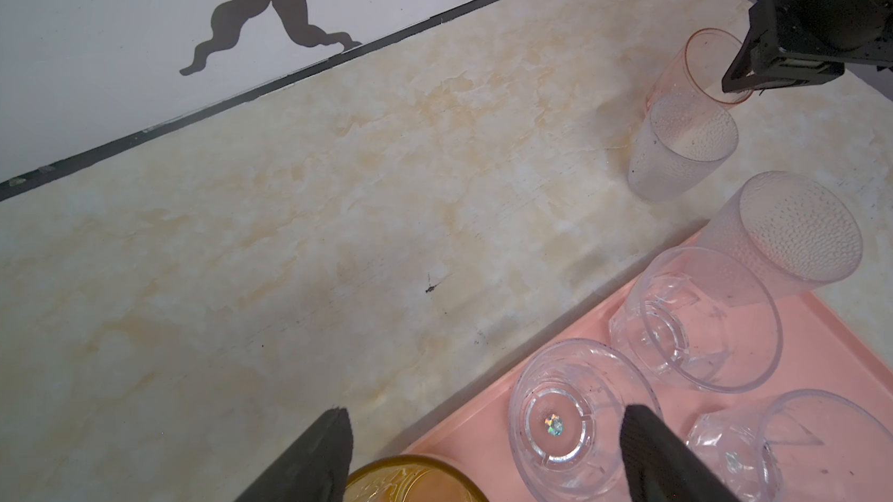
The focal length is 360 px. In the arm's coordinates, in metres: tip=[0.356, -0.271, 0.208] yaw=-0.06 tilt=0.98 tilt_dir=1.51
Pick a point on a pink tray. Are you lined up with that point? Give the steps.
Pink tray: pixel (829, 362)
Going straight down, the gripper lands at: (479, 437)
Error right in the picture ~ 0.286 m
Error up in the picture ~ 0.047 m
Picture right, in the arm's axes = (cos(yaw), sin(yaw)) = (cos(-0.06), sin(-0.06)) = (0.998, -0.060)
Picture up, in the arm's axes = (-sin(yaw), cos(yaw)) = (0.060, 0.998)
Move = error right * picture right + error up * picture up = 0.286 * (0.998, -0.060) + 0.047 * (0.060, 0.998) = (0.288, 0.030) m
Goal = tip + move = (0.356, -0.271) + (0.288, 0.030) = (0.644, -0.241) m
Distance to move = sqrt(0.288**2 + 0.030**2) = 0.290 m
Lined up (within 0.02 m)? 0.290 >= 0.02, so no
